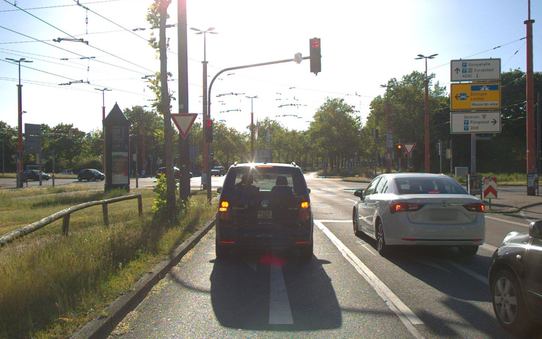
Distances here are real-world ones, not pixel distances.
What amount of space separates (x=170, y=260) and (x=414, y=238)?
13.2ft

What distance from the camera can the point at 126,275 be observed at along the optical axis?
20.1ft

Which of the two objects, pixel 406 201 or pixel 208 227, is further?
pixel 208 227

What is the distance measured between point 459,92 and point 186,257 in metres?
18.0

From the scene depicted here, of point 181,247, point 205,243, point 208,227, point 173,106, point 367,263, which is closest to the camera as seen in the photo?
point 367,263

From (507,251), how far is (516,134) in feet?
222

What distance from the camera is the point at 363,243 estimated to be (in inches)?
406

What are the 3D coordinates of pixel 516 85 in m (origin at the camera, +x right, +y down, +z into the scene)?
(32.70, -10.70, 64.67)

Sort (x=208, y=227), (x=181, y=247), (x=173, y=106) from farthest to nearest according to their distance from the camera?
1. (x=173, y=106)
2. (x=208, y=227)
3. (x=181, y=247)

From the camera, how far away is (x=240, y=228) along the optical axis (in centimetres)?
794

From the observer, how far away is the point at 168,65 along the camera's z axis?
12308 millimetres

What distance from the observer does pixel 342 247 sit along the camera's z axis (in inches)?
384

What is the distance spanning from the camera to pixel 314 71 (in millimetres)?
16910

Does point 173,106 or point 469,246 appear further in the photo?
point 173,106

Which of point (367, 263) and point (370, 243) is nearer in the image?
point (367, 263)

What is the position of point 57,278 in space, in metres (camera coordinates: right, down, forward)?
(-2.45, 1.19, 5.54)

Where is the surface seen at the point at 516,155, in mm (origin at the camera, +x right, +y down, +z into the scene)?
(33608, -1819, 66528)

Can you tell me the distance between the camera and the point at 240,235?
26.2 ft

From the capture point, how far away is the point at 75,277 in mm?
5906

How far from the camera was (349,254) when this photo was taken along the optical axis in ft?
29.1

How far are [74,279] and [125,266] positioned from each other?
115 cm

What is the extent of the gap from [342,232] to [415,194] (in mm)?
3775

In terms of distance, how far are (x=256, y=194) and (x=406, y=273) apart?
3.46 meters
